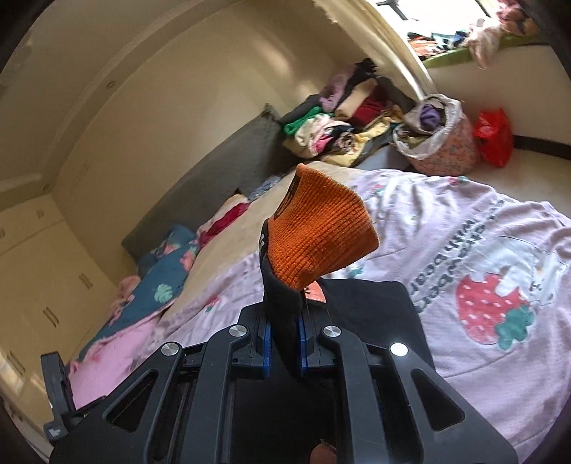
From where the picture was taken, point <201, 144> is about 78.9 in away.
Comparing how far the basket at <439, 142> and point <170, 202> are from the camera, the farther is point <170, 202>.
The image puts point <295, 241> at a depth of 3.7 in.
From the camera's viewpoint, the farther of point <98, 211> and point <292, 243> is point <98, 211>.
